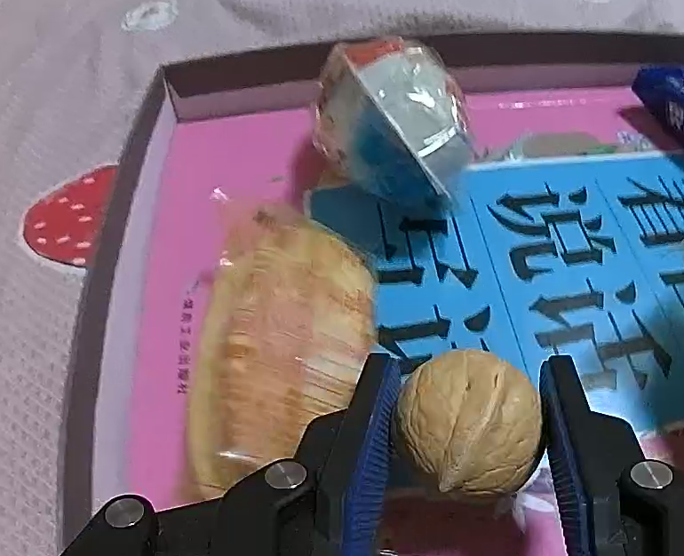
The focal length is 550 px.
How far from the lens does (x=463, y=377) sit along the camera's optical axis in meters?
0.104

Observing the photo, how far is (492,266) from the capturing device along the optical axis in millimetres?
173

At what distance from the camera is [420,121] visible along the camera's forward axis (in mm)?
158

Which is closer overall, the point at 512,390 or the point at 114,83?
the point at 512,390

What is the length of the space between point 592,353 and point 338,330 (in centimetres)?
7.7

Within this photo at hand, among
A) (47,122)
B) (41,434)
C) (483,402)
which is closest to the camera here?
(483,402)

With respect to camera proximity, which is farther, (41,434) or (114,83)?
(114,83)

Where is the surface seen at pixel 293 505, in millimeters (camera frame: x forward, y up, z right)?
(79, -35, -9)

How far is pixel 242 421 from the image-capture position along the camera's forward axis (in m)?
0.120

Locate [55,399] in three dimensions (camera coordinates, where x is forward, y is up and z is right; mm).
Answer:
(159, -40, -95)

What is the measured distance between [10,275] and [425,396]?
172 millimetres

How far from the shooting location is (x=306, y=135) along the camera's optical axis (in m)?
0.220

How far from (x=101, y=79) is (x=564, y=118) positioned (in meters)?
0.233

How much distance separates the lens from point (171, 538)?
0.248 ft

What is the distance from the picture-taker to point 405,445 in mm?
104

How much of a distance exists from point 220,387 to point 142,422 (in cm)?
4.2

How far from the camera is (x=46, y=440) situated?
0.150 metres

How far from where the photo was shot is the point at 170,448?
14.5cm

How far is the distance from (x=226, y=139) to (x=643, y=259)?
16.9 cm

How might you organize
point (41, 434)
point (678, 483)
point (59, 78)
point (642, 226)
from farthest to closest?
point (59, 78) > point (642, 226) > point (41, 434) > point (678, 483)

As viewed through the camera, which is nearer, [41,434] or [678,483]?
[678,483]

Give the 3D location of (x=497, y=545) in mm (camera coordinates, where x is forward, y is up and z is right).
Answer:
(121, -68, 35)

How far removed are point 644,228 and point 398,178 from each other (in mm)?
93
